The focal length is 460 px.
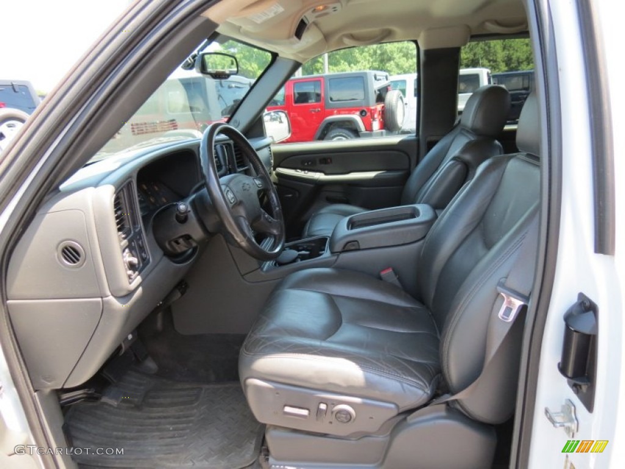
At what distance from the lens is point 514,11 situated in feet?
8.60

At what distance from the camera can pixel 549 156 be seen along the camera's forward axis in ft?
2.89

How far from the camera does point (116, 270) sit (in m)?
1.18

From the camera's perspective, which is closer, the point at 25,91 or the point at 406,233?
the point at 25,91

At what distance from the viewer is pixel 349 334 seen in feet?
4.83

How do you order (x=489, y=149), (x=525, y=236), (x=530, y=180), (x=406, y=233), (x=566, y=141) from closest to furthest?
(x=566, y=141)
(x=525, y=236)
(x=530, y=180)
(x=406, y=233)
(x=489, y=149)

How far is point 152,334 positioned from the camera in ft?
6.84

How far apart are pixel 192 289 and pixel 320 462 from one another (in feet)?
3.49

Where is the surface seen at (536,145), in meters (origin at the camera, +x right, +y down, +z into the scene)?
(0.67, -0.27, 1.36)

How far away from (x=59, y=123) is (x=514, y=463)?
4.28 ft

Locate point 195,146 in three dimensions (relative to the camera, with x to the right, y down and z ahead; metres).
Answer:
(-0.50, -0.37, 1.95)

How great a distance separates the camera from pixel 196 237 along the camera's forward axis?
63.3 inches

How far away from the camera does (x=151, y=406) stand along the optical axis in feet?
6.04

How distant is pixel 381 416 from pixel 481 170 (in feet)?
3.38

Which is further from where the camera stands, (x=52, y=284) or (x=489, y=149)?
(x=489, y=149)

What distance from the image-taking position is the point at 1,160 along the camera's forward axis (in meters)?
1.04

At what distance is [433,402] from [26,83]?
167 cm

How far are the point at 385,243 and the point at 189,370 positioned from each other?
41.4 inches

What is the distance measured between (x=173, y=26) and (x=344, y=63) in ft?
12.9

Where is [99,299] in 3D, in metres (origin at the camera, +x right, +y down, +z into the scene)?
(-0.54, 0.17, 1.18)

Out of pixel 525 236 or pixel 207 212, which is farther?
pixel 207 212

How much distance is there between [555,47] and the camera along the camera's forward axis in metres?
0.85

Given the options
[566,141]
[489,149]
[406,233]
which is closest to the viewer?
[566,141]
